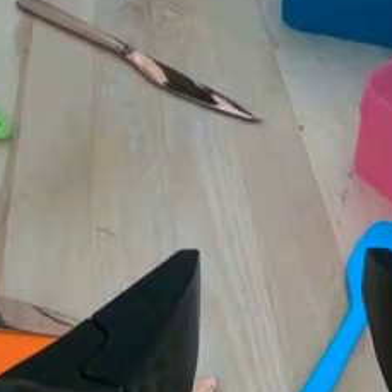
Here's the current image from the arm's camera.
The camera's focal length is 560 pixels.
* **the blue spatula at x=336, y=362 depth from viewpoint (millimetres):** 273
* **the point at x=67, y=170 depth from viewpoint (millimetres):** 347
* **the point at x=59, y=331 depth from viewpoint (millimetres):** 277
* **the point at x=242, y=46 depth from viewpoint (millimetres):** 441
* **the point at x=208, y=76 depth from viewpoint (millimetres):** 414
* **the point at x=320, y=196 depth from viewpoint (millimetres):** 346
